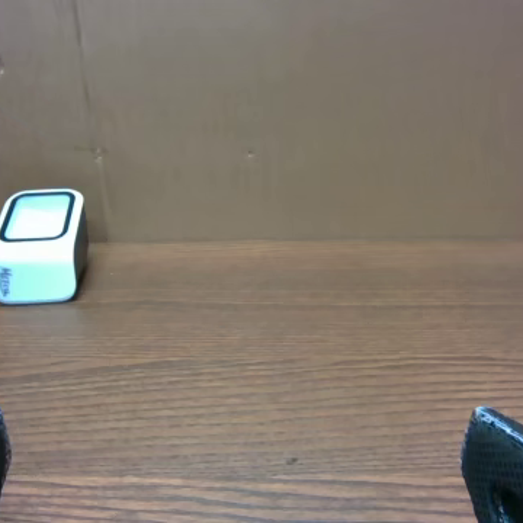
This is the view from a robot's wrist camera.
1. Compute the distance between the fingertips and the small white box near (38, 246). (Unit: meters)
0.440 m.
